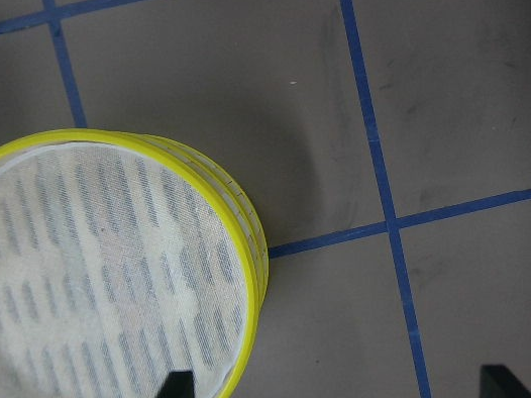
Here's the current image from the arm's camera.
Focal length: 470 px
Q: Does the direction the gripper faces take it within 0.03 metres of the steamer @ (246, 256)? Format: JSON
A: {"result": false}
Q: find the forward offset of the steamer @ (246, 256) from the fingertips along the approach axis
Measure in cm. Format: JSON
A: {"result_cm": 13.4}
